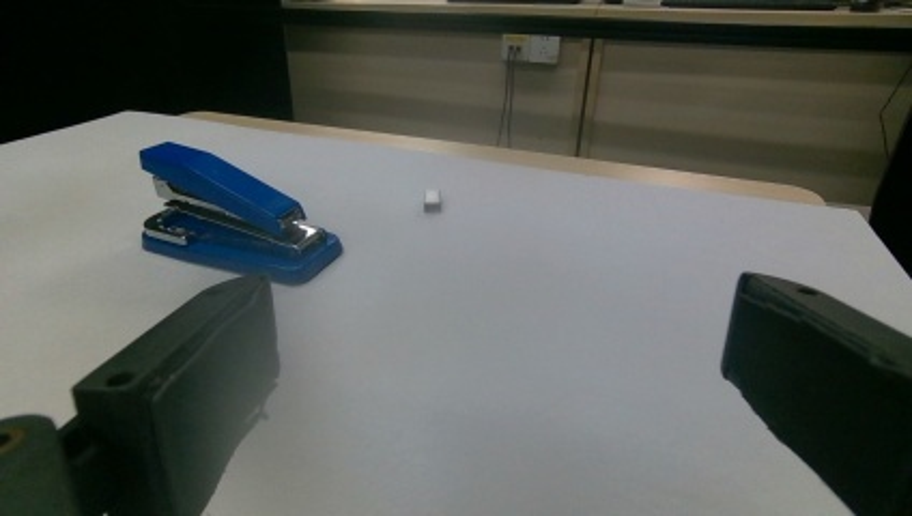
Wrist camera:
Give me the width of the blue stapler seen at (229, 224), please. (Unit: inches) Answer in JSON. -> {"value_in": 2.3}
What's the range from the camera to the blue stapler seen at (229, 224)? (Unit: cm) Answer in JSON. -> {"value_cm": 28.9}
